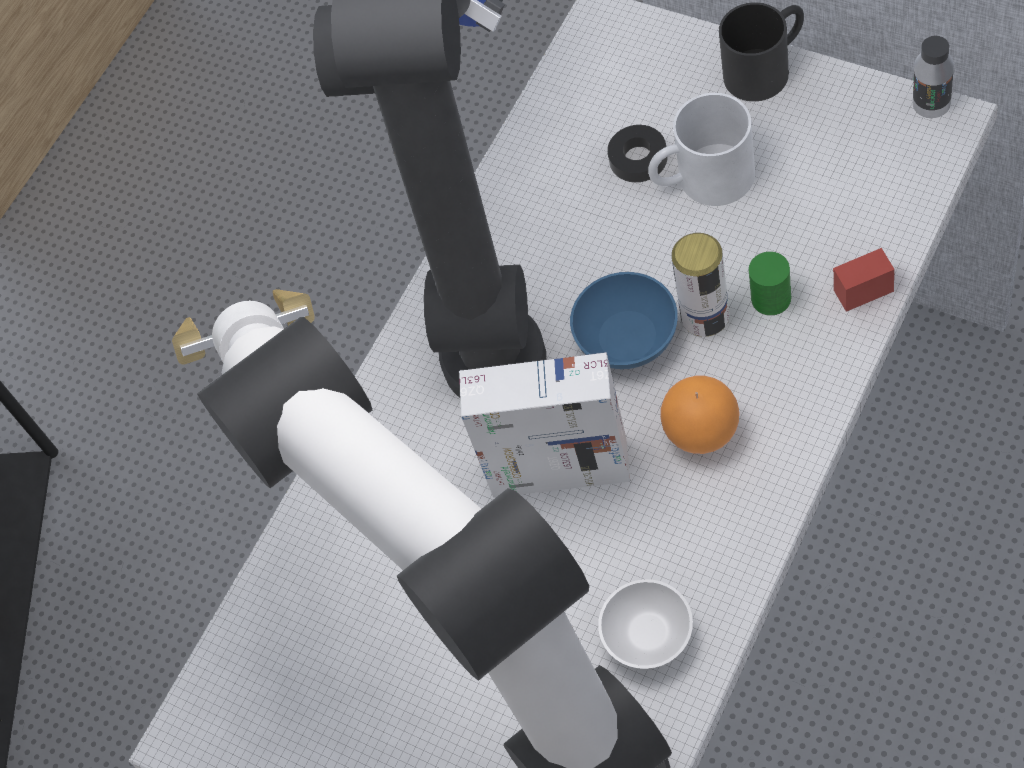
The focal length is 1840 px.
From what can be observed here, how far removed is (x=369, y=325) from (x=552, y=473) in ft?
3.670

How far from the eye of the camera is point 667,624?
185.2 cm

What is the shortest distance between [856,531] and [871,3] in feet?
2.604

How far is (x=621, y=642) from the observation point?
6.064 ft

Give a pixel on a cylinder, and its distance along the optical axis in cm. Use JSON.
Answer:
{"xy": [770, 283], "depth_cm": 195.5}

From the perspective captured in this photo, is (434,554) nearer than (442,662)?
Yes

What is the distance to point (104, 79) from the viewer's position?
10.898 feet

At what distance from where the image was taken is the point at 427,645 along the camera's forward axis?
1886 millimetres

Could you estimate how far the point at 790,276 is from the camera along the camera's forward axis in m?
2.027

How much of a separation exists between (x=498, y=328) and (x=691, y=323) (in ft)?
0.749

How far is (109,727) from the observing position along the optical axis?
2716 millimetres

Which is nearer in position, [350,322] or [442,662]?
[442,662]

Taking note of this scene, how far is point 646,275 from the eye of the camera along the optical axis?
200.6 cm

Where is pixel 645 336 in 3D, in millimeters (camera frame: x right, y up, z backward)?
(146, 52, -2015)

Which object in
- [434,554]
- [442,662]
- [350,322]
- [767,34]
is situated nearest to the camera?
[434,554]

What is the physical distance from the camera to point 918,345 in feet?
9.201

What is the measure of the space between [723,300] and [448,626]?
67.8cm

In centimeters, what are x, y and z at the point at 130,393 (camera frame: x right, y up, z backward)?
(-62.0, -1.5, -299.1)

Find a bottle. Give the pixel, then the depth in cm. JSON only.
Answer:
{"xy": [933, 78], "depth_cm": 203.4}
